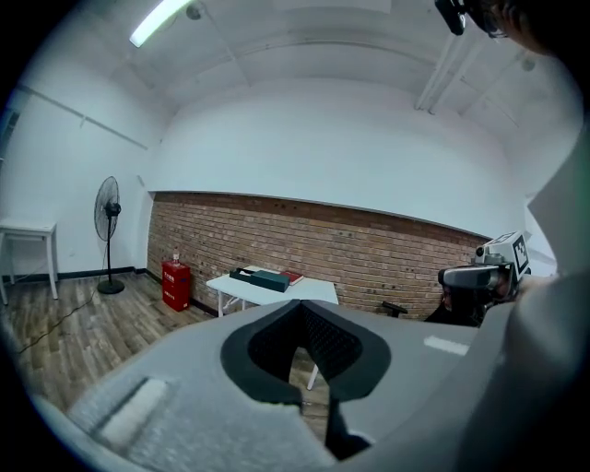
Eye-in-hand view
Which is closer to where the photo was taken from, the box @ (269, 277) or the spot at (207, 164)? The box @ (269, 277).
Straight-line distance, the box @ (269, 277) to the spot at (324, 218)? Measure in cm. 70.7 cm.
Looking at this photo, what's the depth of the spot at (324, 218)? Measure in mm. 1236 mm.
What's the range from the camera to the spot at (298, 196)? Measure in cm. 114.5 cm.
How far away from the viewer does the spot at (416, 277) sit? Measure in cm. 104.9 cm.
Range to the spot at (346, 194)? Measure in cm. 107.5 cm.
